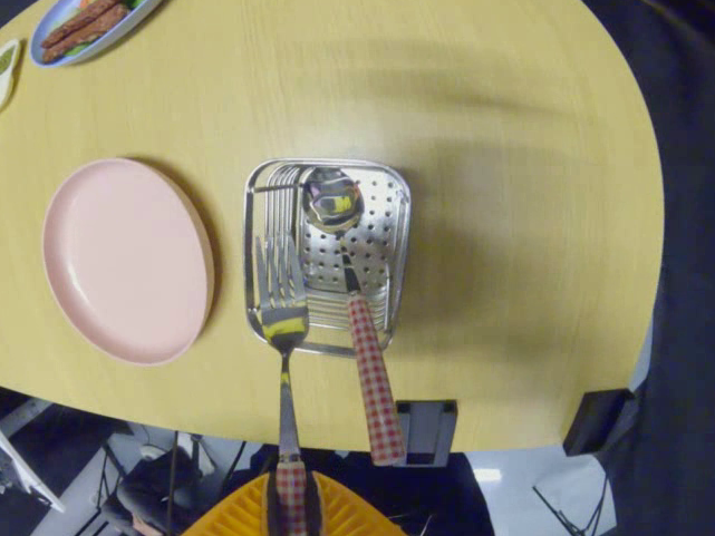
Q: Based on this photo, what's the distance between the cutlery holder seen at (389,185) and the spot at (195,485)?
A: ~58.5 inches.
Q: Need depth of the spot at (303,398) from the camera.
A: ~11.8 inches.
